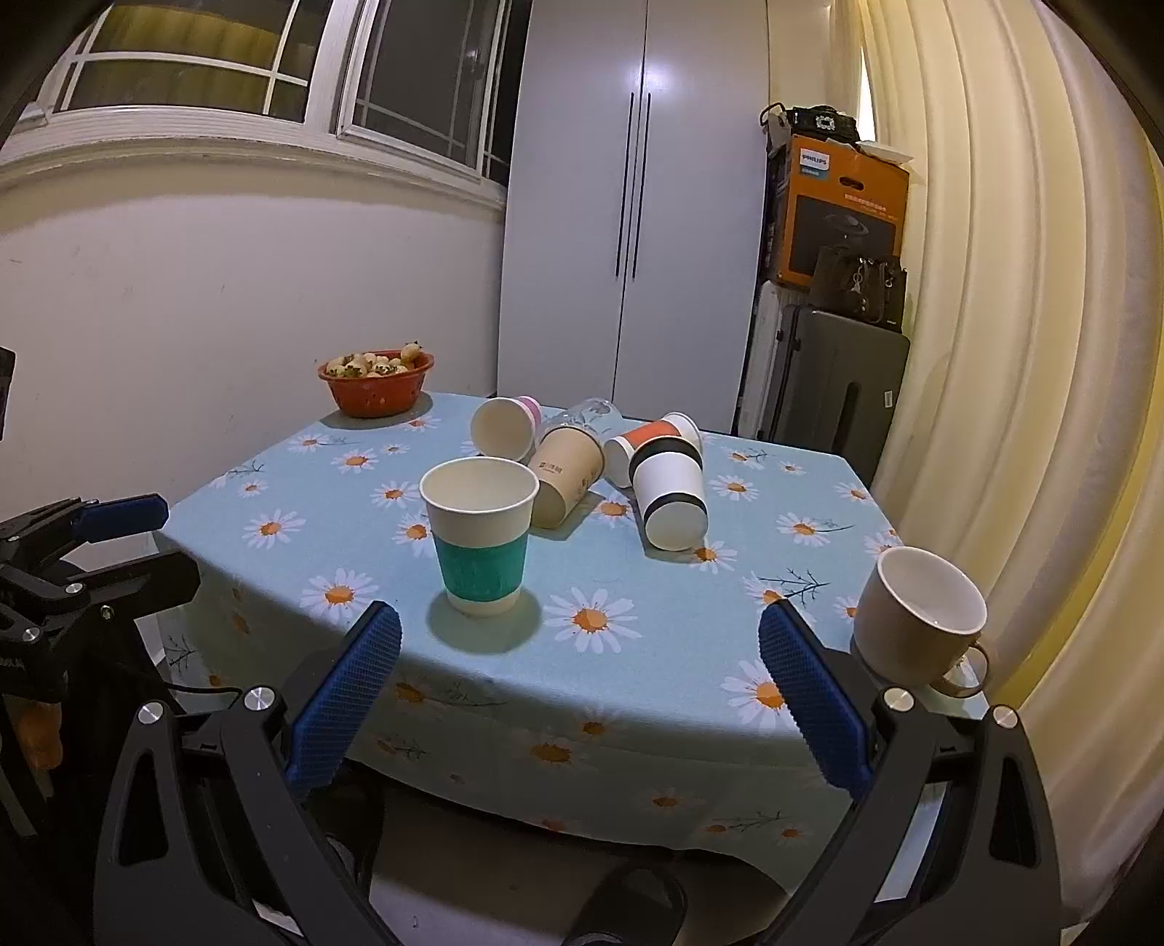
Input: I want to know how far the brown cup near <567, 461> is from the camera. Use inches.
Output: 15.5 in.
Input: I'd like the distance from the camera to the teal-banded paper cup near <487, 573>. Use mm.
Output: 269 mm.
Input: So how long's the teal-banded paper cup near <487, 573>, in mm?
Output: 105 mm.
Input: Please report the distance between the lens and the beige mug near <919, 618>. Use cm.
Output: 20.1 cm.
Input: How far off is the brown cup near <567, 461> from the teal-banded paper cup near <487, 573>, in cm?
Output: 15.3 cm.
